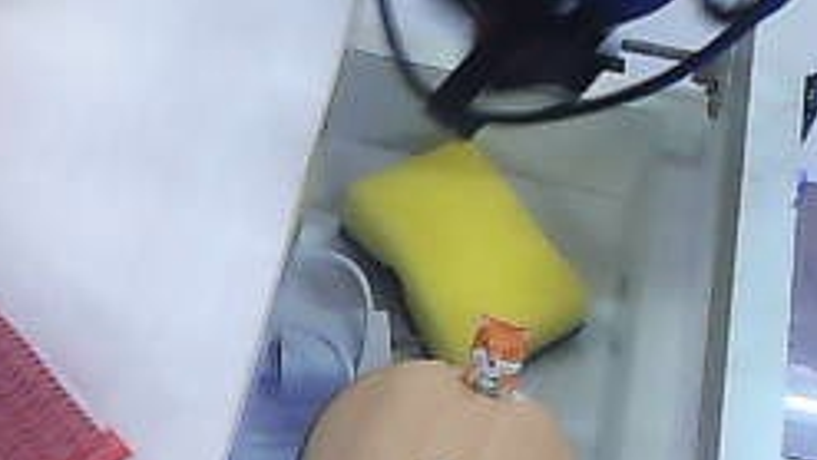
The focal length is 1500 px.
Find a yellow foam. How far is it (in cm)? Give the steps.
Position in the image: (434, 213)
Opposite edges: (409, 296), (524, 213)
Span in the image = sqrt((524 - 409)^2 + (296 - 213)^2) = 142 px
Physical span ≈ 6.4 cm
Distance = focal length * physical span / span in the image = 1500 * 6.4 / 142 = 67.6 cm
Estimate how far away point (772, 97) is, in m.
0.57
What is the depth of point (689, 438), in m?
0.55
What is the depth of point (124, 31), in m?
0.53
